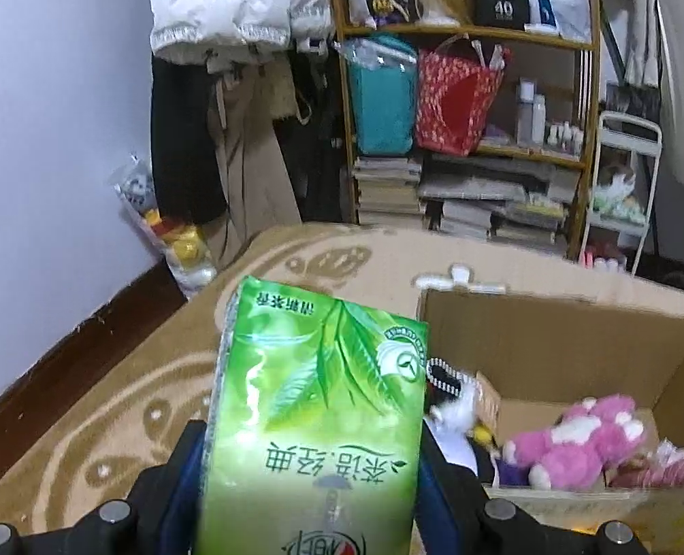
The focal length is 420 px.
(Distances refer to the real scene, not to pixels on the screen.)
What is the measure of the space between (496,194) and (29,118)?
50.34 inches

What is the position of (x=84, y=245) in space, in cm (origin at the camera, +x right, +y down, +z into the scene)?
(-72.5, -10.7, 103.0)

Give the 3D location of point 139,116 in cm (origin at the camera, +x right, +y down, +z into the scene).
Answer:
(-59.7, -50.4, 110.0)

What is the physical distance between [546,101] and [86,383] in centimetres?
162.8

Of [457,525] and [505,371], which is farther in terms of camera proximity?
[505,371]

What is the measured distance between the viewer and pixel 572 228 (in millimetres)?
1097

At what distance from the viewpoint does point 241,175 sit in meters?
1.151

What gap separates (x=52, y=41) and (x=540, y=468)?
1287mm

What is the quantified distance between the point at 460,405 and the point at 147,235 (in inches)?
47.54

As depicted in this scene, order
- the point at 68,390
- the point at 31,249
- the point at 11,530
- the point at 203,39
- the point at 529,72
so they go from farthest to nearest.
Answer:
the point at 529,72
the point at 68,390
the point at 31,249
the point at 203,39
the point at 11,530

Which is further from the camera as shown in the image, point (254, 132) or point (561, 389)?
point (254, 132)

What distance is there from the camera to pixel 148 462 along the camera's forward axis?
11.83 inches

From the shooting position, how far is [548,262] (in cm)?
53.8

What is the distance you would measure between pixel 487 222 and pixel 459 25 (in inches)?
22.37

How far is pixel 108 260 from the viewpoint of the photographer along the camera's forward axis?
1.122 metres

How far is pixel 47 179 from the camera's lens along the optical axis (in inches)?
34.74

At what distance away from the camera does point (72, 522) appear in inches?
9.53

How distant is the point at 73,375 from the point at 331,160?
0.999 meters

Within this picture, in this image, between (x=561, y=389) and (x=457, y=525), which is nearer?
(x=457, y=525)

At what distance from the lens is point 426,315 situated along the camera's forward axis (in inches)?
11.38

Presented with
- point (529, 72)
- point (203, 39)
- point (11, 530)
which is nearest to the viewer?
point (11, 530)

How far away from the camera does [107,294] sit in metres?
1.138

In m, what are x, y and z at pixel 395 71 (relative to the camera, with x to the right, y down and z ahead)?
(0.140, -0.522, 0.963)
